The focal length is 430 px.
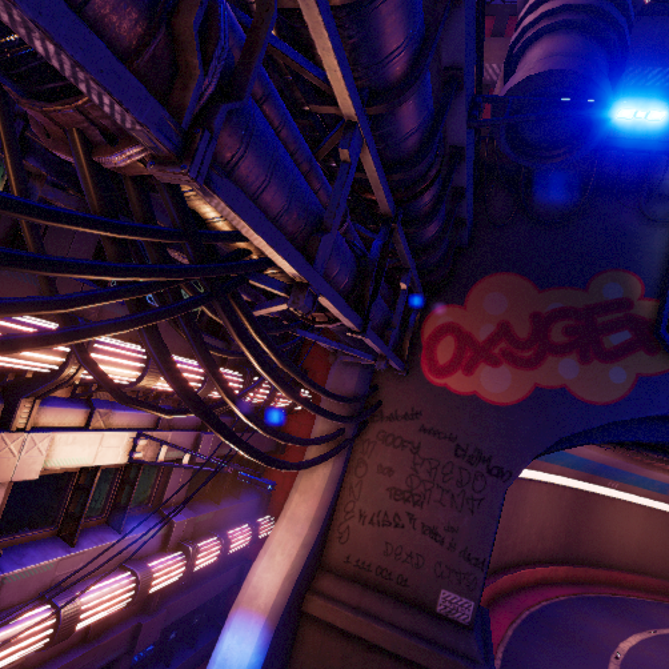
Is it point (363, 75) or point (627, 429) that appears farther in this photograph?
point (627, 429)

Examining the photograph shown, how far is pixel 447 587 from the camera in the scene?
11439 millimetres

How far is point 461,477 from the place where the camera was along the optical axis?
12.0 metres

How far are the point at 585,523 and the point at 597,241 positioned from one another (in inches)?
1339

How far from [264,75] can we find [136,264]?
3.20 m

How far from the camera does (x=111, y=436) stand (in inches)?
329

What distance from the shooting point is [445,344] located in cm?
1296

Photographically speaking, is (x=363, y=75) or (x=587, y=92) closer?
(x=363, y=75)

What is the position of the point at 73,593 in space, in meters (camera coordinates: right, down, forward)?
(-4.73, 4.74, 7.84)

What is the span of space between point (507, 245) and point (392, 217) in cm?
683

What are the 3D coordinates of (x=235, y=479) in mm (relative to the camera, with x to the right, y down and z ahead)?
(-3252, 4815, 14110)

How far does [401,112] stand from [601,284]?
9098mm

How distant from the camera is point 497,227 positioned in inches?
506

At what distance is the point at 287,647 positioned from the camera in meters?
11.4

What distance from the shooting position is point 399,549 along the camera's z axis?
1204cm

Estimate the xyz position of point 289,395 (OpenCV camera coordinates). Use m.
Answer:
(-0.69, 0.97, 6.74)

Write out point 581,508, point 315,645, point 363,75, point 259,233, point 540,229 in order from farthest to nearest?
point 581,508 > point 540,229 > point 315,645 > point 363,75 > point 259,233

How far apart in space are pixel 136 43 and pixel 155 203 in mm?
5764

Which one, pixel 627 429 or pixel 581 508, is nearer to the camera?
pixel 627 429

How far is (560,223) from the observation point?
12.2 metres

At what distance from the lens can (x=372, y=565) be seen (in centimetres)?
1216

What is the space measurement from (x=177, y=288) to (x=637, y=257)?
41.8 ft

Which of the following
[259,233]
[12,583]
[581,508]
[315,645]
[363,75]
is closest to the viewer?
[259,233]
